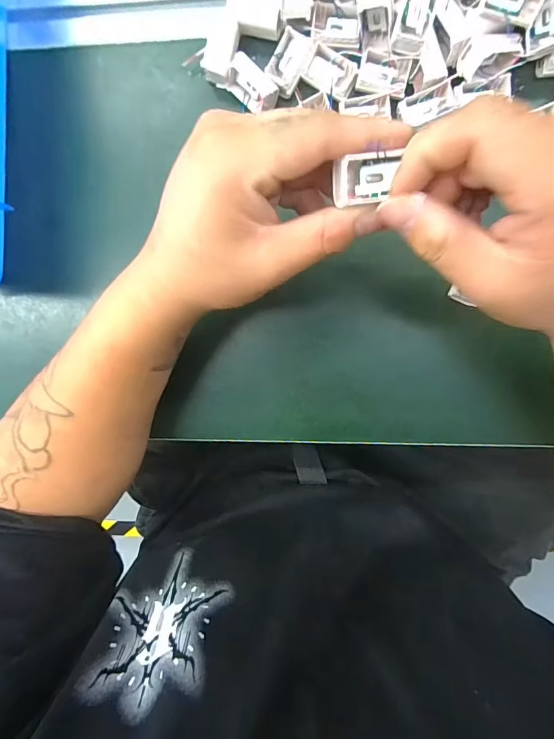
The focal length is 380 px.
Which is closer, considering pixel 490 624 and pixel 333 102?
pixel 490 624

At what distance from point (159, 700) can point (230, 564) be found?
83 millimetres

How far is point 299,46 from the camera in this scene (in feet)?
0.840

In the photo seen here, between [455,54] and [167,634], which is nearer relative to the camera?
[167,634]

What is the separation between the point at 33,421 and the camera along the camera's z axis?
9.37 inches

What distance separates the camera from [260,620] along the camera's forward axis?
0.216m

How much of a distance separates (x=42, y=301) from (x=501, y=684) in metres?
0.396

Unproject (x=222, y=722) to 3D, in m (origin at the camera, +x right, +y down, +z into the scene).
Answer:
(-0.024, 0.156, 0.168)

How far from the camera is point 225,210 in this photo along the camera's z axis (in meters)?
0.164

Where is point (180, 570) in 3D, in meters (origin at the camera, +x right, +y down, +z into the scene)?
(-0.062, 0.128, 0.241)

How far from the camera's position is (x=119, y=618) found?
210 mm

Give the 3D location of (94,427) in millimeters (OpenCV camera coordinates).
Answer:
(-117, 37, 243)

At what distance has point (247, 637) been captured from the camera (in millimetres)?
205

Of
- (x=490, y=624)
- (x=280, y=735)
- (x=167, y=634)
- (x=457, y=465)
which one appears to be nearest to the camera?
(x=280, y=735)

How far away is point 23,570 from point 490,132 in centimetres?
31.6

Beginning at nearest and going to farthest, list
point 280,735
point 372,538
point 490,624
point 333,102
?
point 280,735
point 490,624
point 333,102
point 372,538

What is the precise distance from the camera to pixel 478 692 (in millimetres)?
196

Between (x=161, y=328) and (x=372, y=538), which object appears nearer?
(x=161, y=328)

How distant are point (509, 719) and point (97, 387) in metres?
0.276

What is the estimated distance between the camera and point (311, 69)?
0.848ft

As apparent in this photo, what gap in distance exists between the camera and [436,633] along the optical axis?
22.7cm

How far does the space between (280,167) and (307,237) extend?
0.033 m

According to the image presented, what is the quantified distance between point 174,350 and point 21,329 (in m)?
0.163
